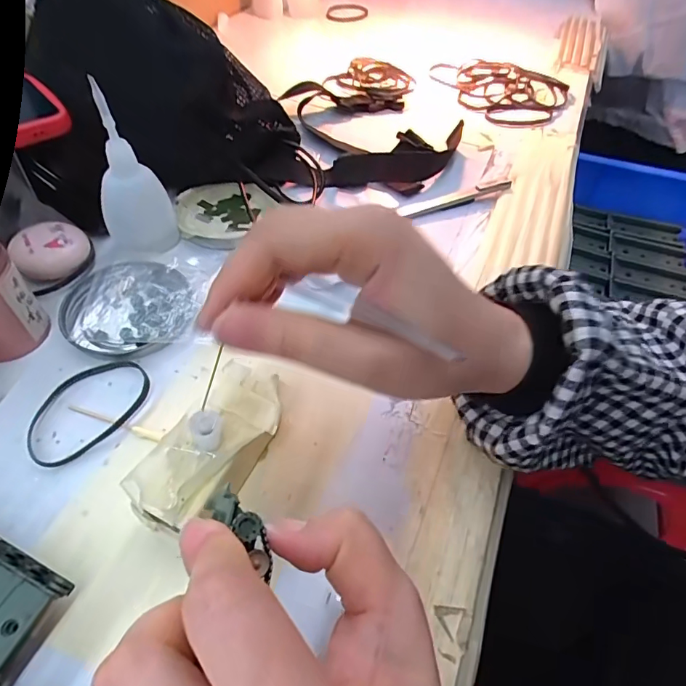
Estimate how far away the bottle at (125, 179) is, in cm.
30.3
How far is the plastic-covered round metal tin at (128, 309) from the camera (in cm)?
30.2
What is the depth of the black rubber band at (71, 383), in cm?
26.2
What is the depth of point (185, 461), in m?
0.20
